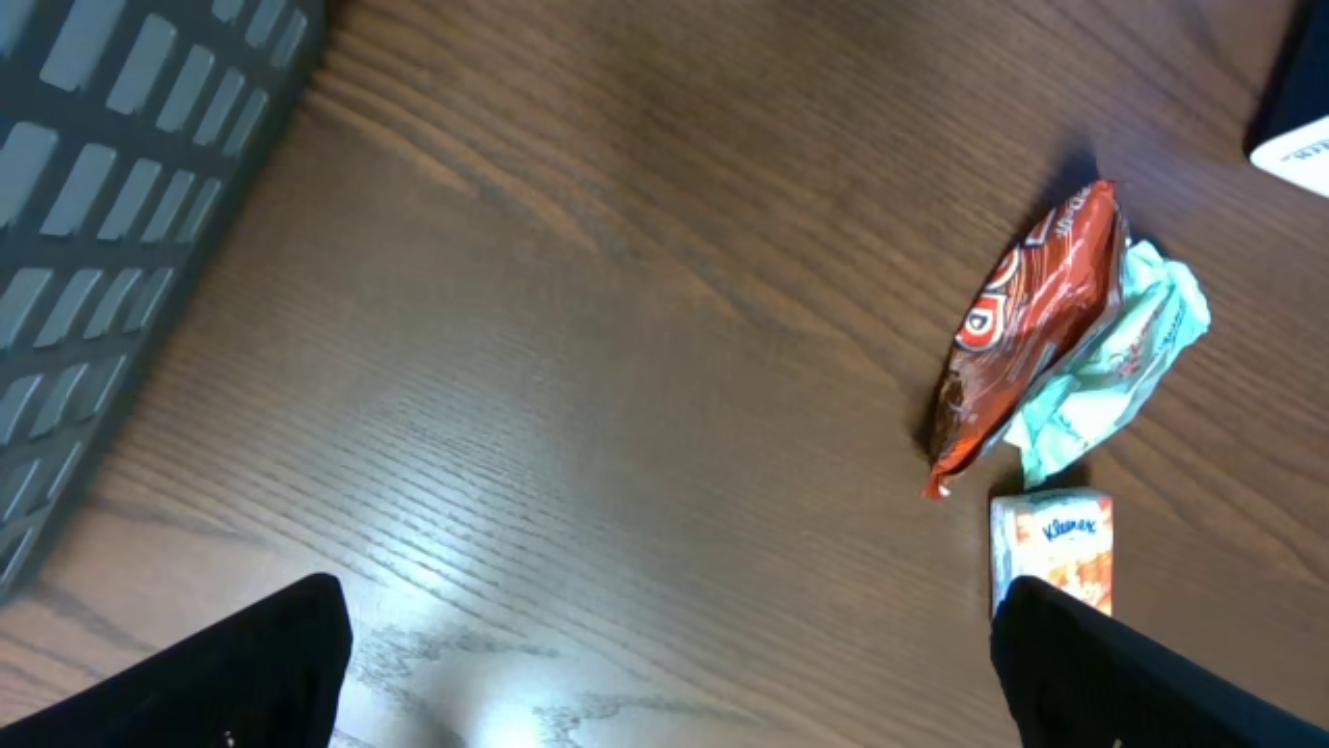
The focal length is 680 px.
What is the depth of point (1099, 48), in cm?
33.2
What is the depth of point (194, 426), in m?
0.297
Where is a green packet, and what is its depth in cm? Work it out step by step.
Pixel: (1087, 397)
Opposite edges: (1030, 484), (1184, 265)
Span in pixels = sqrt((1184 - 1030)**2 + (484 - 265)**2) = 268 px
Physical span ~ 12.3 cm
Distance = focal length * physical span / span in pixels = 680 * 12.3 / 268 = 31.2 cm
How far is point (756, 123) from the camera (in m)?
0.315
